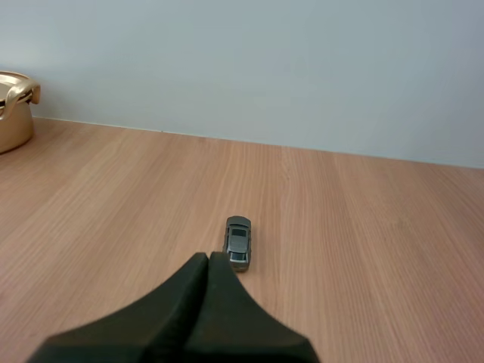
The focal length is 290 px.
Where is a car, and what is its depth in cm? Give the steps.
Position in the image: (237, 241)
Endpoints: (224, 243), (250, 243)
Size in pixels = 250 - 224 = 26 px
Physical size ≈ 2.5 cm
Distance from the camera = focal length × physical size / size in pixels = 290 × 2.5 / 26 = 27.9 cm
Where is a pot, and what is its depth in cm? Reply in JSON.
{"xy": [19, 90], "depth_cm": 36.1}
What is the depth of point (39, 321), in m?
0.219
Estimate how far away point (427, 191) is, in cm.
40.3
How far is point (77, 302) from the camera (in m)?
0.233
